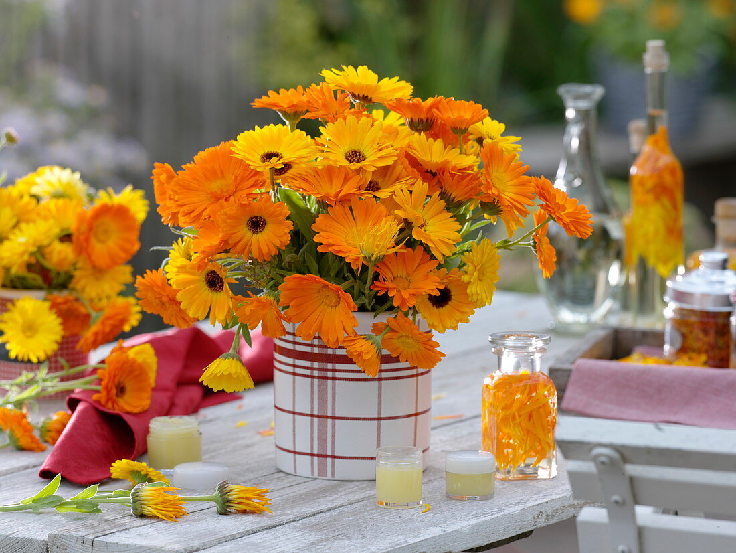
- I need the length of the calendula bouquet near (350, 220). In m, please.
= 0.32
- I need the length of the glass jar with petals in oil near (520, 408). In m, please.
= 0.12
- I need the length of the glass carafe near (605, 247). In m, please.
= 0.28
- I need the length of the clear glass bottle near (655, 199). In m, please.
= 0.31
- Which is nearest the camera out of the clear glass bottle near (655, 199) and the red cloth napkin near (167, 398)?
= red cloth napkin
- Tell me the distance from the viewpoint to the glass jar with petals in oil near (520, 408). In m, please.
= 1.23
- What does the clear glass bottle near (655, 199) measure across (m)?
= 0.05
- Need to know the nearer one: the glass carafe near (605, 247) or the plaid flower pot near (343, 407).
= plaid flower pot
